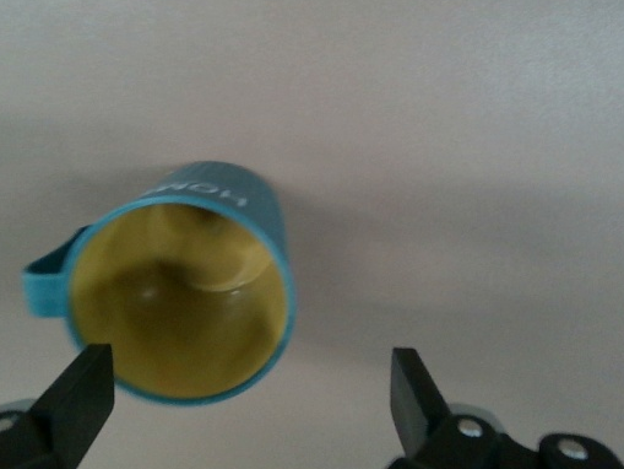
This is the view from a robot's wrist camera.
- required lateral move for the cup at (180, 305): left
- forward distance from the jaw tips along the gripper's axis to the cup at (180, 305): 83 millimeters
